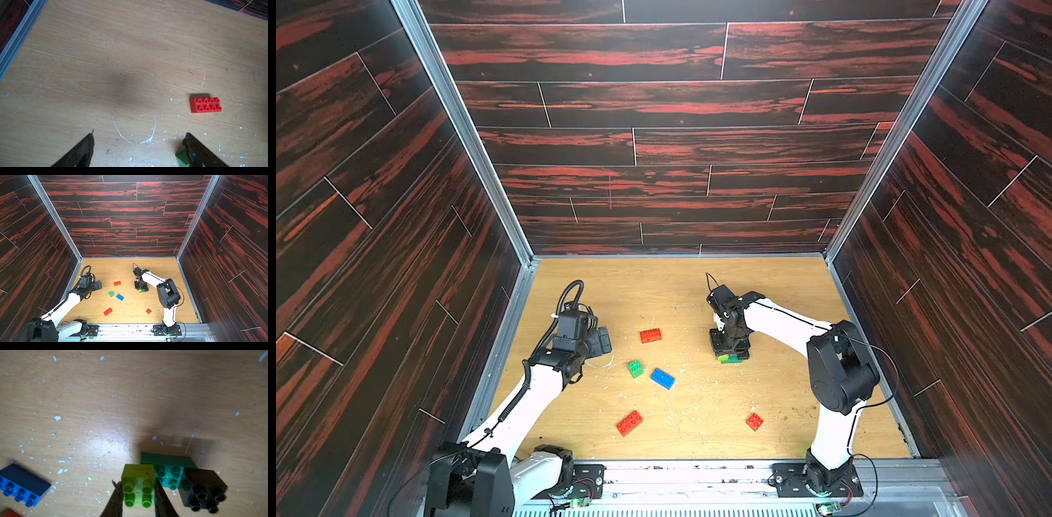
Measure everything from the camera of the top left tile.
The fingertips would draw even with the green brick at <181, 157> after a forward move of 5 centimeters.
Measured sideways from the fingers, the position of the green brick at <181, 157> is 9 centimeters right.
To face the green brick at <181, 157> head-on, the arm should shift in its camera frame down.
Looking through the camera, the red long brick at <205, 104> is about 22 centimeters away.
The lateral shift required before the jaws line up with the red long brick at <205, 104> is 16 centimeters right.
